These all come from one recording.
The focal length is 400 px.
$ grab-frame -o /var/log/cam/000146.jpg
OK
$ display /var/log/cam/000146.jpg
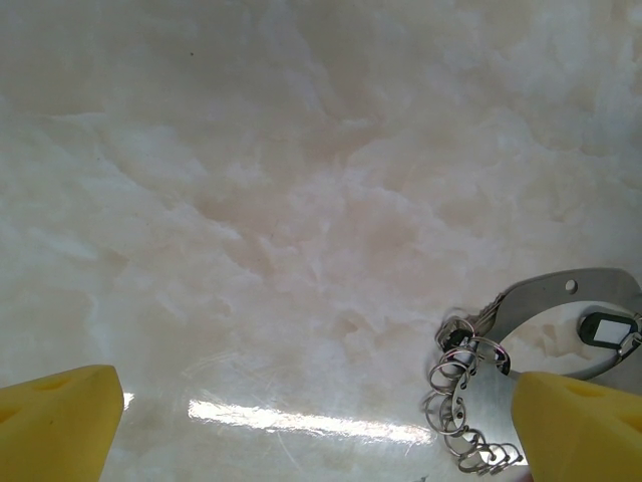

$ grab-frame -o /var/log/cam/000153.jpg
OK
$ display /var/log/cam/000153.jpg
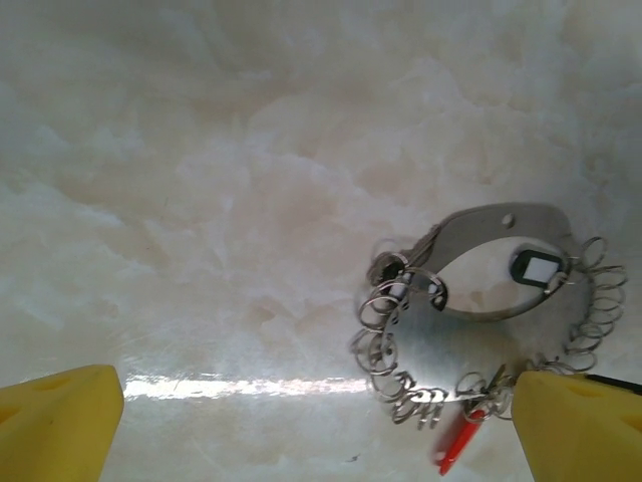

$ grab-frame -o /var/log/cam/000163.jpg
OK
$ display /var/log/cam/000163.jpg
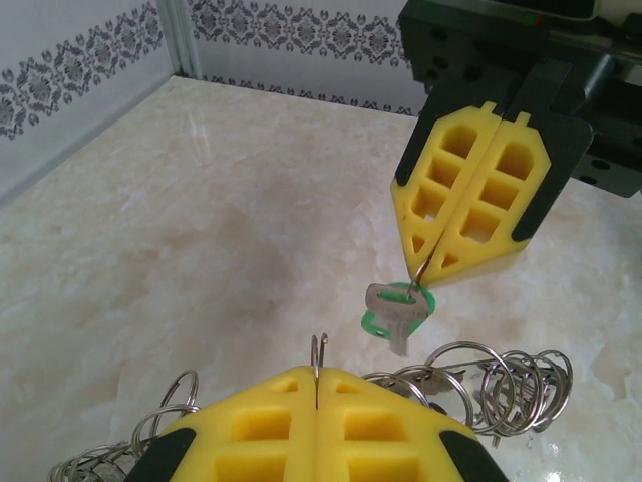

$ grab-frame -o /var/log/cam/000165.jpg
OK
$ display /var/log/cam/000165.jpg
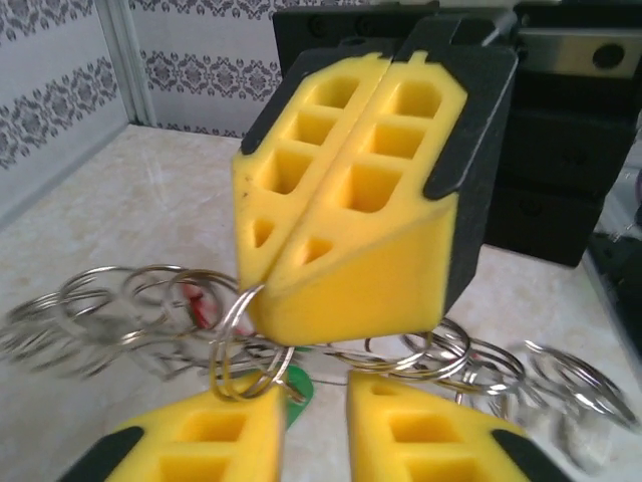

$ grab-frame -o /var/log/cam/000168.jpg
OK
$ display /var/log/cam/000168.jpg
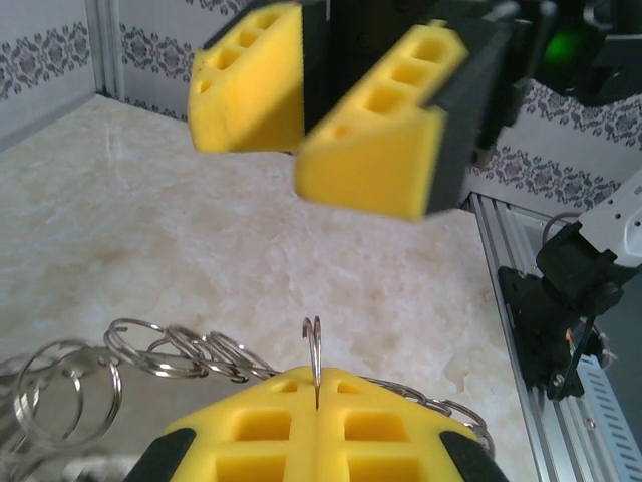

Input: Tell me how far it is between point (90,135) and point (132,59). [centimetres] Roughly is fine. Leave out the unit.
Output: 21
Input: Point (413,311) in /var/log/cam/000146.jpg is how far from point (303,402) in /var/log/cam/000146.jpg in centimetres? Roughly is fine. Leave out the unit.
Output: 8
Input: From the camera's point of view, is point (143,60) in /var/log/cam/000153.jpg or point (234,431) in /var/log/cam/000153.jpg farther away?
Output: point (234,431) in /var/log/cam/000153.jpg
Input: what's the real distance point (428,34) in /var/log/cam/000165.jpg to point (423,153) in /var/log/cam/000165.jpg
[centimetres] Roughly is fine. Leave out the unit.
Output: 4
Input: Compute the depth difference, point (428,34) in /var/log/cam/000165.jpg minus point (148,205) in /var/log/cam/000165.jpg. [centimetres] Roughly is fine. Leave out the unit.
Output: -44
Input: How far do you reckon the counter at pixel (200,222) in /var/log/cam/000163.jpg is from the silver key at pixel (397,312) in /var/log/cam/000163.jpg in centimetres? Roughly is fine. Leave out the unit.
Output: 33
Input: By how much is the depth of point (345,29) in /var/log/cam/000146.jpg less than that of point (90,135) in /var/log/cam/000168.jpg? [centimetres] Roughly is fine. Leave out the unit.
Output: 41
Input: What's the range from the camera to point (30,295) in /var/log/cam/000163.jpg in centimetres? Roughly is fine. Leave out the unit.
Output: 36
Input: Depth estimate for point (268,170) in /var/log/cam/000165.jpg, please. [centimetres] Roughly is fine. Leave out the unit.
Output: 9
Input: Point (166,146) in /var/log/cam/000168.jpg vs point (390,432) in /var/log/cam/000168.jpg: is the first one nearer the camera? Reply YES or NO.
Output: NO
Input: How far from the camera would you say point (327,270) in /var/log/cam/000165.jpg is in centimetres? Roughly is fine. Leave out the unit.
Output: 7
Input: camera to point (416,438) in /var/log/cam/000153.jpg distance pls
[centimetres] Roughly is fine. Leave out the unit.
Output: 24
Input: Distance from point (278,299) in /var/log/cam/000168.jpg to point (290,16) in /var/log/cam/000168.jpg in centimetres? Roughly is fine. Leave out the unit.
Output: 35
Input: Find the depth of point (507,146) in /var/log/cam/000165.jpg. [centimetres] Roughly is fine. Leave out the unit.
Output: 11
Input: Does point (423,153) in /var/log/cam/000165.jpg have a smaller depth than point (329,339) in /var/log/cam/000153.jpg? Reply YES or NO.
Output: YES
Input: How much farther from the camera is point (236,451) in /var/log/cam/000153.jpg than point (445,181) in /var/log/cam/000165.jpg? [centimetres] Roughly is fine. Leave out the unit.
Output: 13
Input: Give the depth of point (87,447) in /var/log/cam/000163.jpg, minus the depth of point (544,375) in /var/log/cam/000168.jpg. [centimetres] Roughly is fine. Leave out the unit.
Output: -18
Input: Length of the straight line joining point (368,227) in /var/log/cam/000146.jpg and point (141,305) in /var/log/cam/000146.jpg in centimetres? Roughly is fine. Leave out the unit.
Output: 12
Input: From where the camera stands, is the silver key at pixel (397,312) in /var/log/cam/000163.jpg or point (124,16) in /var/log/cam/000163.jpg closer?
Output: silver key at pixel (397,312) in /var/log/cam/000163.jpg
